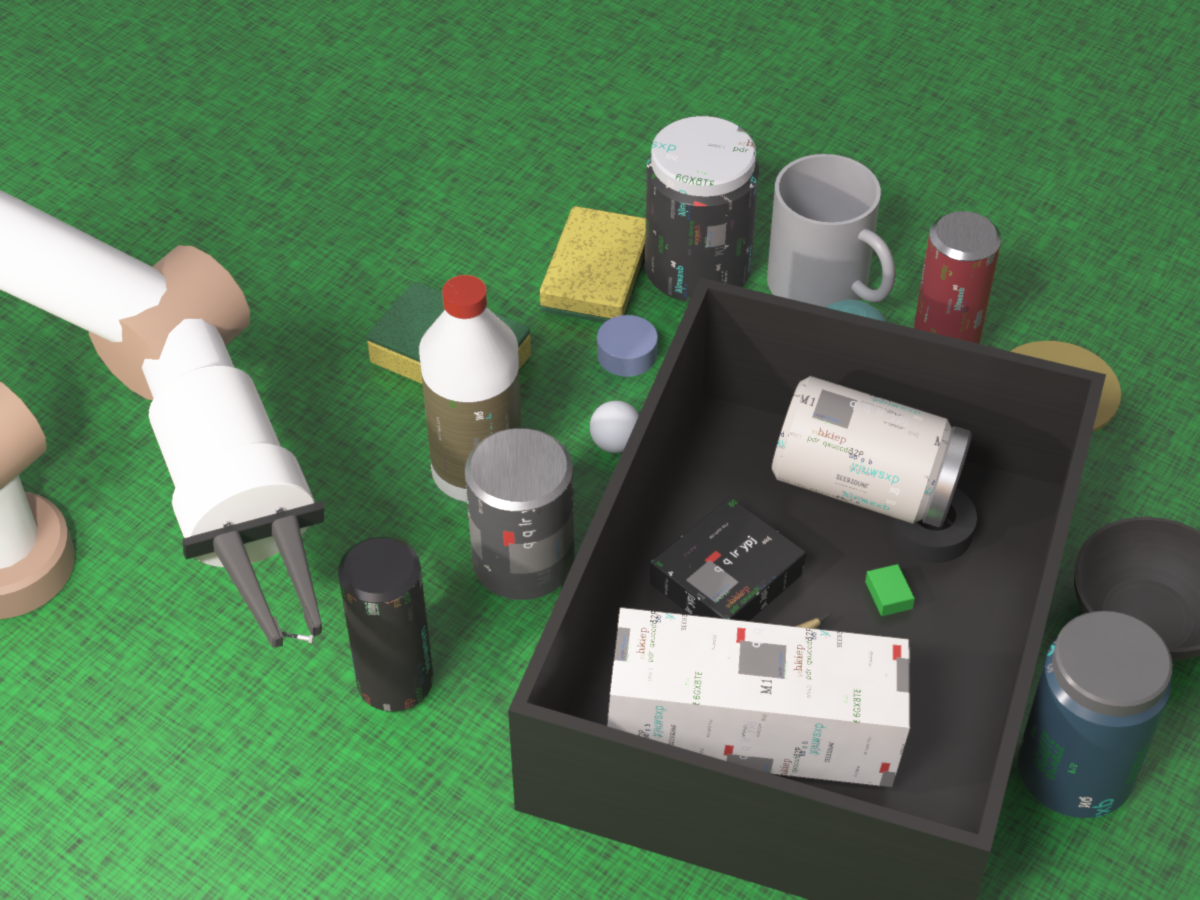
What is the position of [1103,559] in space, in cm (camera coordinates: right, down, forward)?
(36.0, 7.8, 141.7)

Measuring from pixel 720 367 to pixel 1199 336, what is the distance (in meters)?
0.397

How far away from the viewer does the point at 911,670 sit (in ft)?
4.510

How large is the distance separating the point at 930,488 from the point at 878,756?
0.209 meters

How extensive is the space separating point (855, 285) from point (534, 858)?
557 millimetres

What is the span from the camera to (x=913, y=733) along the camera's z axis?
4.401 feet

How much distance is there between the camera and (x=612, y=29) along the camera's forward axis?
6.060ft

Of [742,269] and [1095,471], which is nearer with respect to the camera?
[1095,471]

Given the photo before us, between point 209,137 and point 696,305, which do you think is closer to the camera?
point 696,305

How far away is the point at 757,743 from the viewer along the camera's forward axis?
1.277m

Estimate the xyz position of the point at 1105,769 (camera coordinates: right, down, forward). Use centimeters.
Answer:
(31.9, 20.2, 125.0)

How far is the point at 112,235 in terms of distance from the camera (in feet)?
5.466

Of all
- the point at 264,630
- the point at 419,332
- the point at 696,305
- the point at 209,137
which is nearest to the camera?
the point at 264,630

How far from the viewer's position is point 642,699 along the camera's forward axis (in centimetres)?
125.2

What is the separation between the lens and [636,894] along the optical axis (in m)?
1.266

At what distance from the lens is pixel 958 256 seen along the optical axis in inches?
57.44

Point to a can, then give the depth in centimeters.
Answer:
[386, 623], 127.4 centimeters

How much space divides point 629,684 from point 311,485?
0.352 metres
